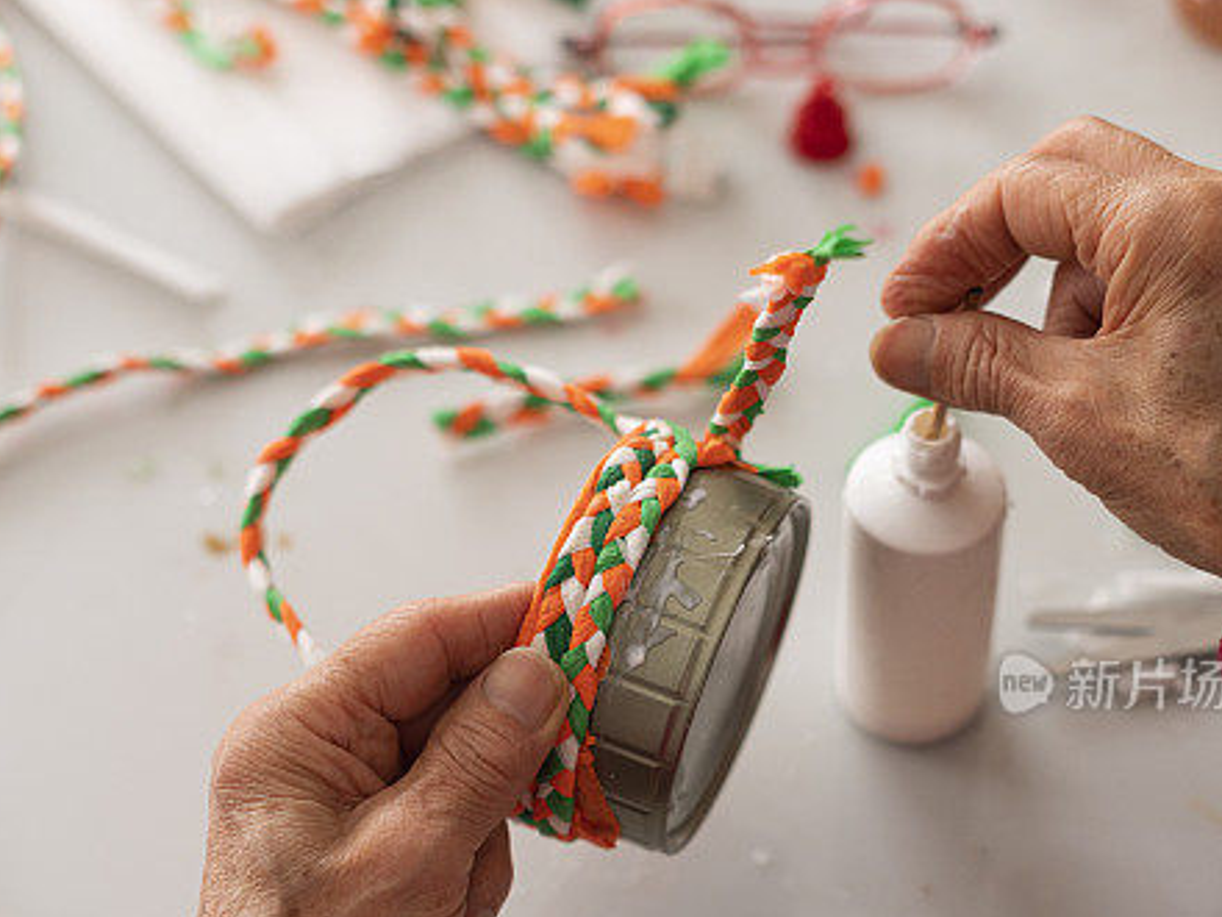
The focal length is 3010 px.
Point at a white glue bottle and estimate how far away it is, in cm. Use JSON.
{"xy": [917, 579], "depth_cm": 82.5}
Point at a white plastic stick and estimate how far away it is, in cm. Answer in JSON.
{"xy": [112, 245], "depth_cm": 96.8}
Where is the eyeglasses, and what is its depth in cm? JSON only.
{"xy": [790, 40], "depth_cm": 101.1}
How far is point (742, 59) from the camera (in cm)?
100.8
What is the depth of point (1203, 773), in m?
0.873
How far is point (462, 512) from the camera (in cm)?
92.2
